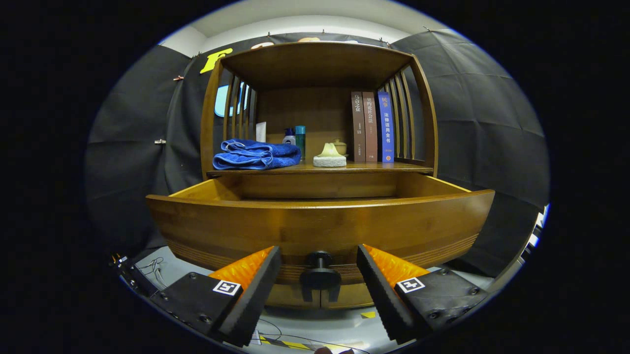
(1) Distance of the spot at pixel (x=274, y=253) from the lens?
Solution: Measured from the camera, the spot at pixel (x=274, y=253) is 0.123 metres away.
(2) How much greater is the camera distance to the spot at pixel (x=315, y=95) than to the spot at pixel (x=429, y=234)?
Solution: The additional distance from the camera to the spot at pixel (x=315, y=95), beyond the spot at pixel (x=429, y=234), is 0.440 metres.
(3) Is it the spot at pixel (x=377, y=114) or the spot at pixel (x=361, y=88) that's farther from the camera?
Solution: Ranking the spot at pixel (x=377, y=114) and the spot at pixel (x=361, y=88) by depth, the farther comes out as the spot at pixel (x=361, y=88).
(4) Need depth of the spot at pixel (x=416, y=77) from the camera.
Solution: In this image, the depth of the spot at pixel (x=416, y=77) is roughly 0.284 metres.
(5) How far does the spot at pixel (x=407, y=154) lie from the point of view of this shot?
Solution: The z-distance from the camera to the spot at pixel (x=407, y=154) is 0.458 metres.
